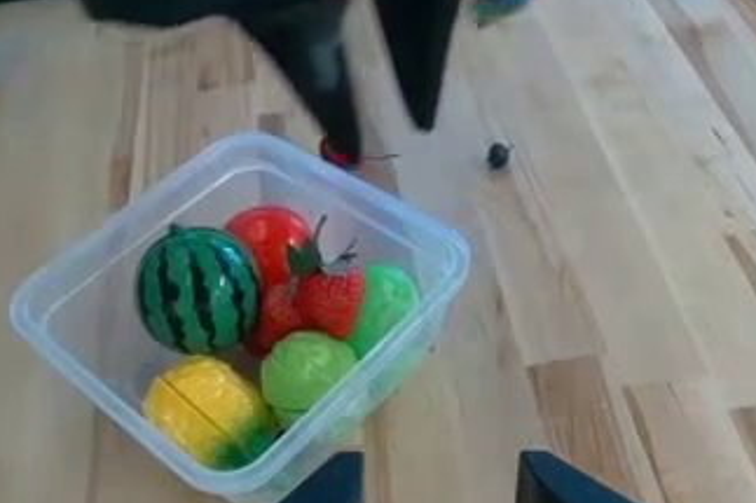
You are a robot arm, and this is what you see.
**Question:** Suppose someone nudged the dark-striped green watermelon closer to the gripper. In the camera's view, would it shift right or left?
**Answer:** Right.

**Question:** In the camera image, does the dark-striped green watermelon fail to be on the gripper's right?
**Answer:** Yes.

